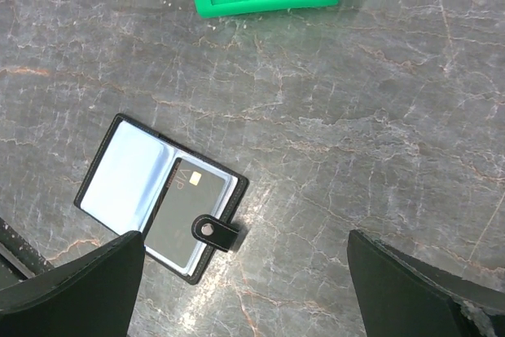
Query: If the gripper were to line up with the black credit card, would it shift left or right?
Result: Left
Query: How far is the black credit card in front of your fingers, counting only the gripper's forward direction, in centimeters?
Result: About 12.1 cm
